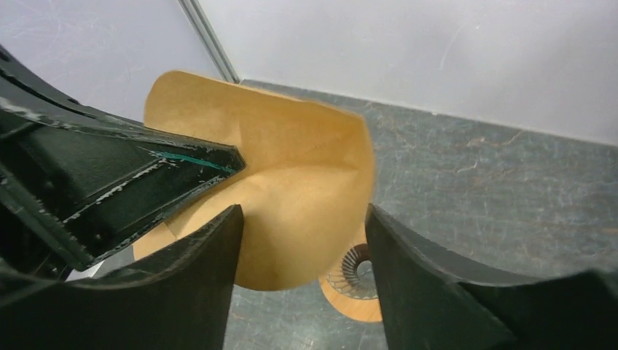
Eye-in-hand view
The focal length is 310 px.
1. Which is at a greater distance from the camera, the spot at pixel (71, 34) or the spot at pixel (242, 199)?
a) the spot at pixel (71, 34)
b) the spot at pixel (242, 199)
a
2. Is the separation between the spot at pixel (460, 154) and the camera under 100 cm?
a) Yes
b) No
a
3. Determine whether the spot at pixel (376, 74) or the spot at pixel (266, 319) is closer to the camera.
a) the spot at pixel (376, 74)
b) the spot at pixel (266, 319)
b
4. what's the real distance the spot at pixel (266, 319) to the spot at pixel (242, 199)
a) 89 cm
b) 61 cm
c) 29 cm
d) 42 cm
d
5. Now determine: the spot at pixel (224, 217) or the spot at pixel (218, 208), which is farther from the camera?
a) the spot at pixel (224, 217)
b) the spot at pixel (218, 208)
b
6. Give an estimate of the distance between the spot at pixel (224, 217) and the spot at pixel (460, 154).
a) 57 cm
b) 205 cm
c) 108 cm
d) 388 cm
a
